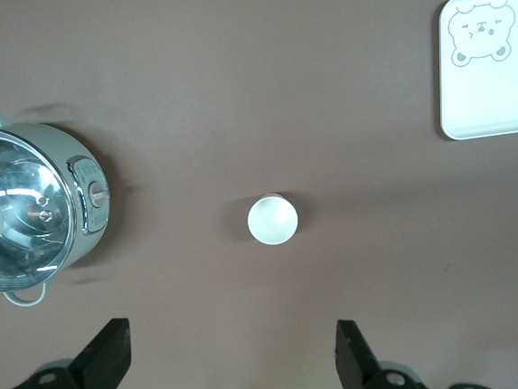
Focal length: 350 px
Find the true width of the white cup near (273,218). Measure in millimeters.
76
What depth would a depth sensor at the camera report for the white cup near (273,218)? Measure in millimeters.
550
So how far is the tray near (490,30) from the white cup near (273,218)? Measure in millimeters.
455
